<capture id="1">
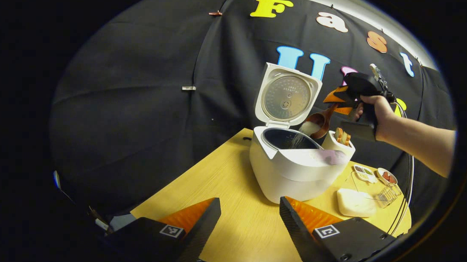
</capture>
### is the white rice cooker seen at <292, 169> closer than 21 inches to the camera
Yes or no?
yes

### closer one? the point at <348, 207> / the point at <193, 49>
point at <348, 207>

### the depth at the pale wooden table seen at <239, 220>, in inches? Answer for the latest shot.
10.7

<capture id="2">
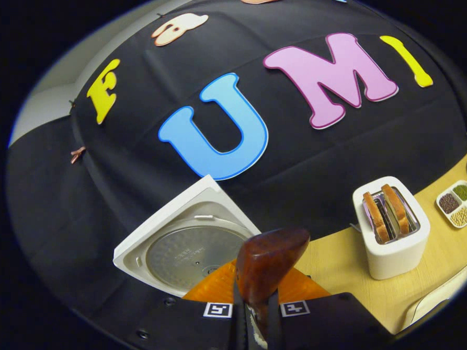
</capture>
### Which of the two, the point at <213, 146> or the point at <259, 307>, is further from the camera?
point at <213, 146>

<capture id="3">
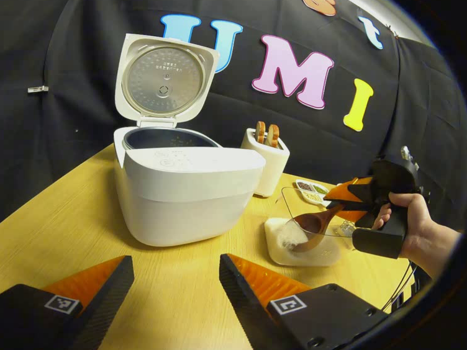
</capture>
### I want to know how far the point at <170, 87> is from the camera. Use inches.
16.9

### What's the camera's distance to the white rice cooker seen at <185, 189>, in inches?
9.7

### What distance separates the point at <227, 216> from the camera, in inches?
13.2

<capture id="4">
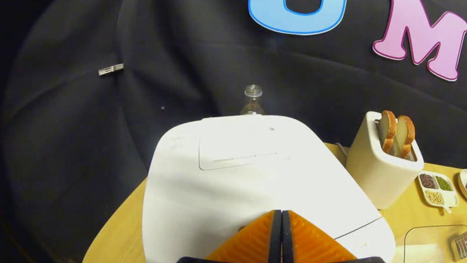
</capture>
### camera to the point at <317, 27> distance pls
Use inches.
16.0

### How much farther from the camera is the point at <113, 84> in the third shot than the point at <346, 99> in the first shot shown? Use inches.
14.0

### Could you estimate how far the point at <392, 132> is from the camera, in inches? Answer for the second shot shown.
12.8

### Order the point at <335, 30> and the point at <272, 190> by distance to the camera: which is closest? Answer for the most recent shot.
point at <272, 190>

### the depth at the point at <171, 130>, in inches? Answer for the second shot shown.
19.4

